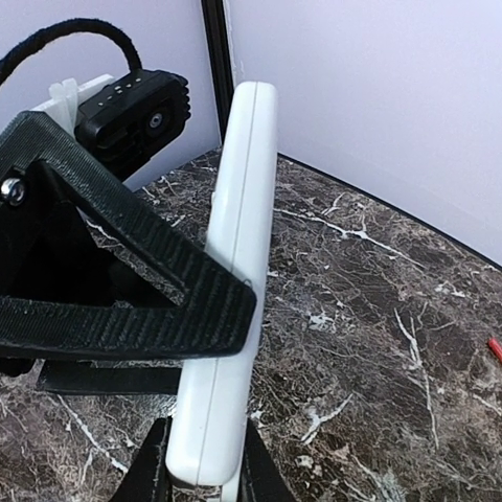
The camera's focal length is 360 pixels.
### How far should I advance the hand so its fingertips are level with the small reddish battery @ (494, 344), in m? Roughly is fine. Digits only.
0.17

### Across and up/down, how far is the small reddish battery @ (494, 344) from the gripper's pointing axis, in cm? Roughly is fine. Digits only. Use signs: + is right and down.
(33, 14)

